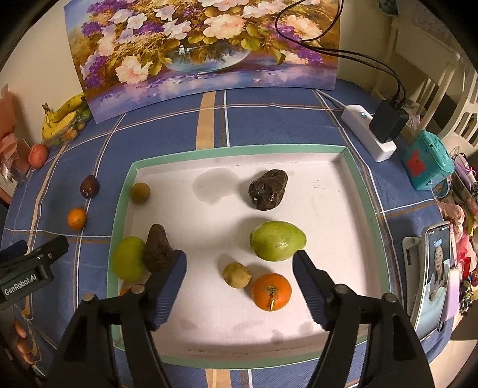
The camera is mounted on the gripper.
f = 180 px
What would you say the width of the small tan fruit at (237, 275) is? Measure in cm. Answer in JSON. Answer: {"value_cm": 2.7}
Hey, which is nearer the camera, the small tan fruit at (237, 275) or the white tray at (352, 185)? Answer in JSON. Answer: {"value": "small tan fruit"}
